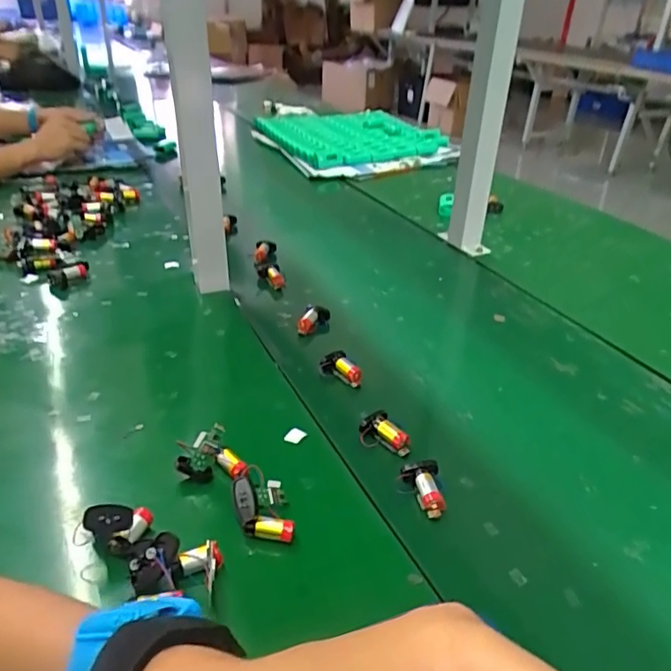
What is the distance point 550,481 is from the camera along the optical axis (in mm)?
508

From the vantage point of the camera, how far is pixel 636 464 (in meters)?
0.532

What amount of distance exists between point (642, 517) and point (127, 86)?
1.828 m

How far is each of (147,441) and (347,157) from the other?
1.018m

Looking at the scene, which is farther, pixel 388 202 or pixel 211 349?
pixel 388 202

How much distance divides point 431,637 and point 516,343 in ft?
1.973

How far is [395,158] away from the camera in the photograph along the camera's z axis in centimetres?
139.5

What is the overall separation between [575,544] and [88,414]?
445mm

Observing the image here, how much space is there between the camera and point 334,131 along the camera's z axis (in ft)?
5.311

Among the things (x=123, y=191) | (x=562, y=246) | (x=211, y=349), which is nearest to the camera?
(x=211, y=349)

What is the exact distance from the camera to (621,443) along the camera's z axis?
0.554 meters

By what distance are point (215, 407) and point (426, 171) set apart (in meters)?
0.919

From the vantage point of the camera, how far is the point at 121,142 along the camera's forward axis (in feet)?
4.582

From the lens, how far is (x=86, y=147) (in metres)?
1.239

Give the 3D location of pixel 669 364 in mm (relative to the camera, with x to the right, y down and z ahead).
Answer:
(413, 35, 695)

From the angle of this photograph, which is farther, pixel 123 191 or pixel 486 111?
pixel 123 191

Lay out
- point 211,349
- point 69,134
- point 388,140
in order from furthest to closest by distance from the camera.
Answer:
1. point 388,140
2. point 69,134
3. point 211,349

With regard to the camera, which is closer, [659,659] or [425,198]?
[659,659]

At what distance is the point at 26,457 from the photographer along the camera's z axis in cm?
49.1

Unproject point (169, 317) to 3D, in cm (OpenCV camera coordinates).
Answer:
(-21.2, -2.3, 71.5)

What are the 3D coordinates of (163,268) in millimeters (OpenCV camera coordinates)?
(-254, -99, 831)

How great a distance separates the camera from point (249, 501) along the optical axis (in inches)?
16.90

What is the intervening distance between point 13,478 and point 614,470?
0.540m
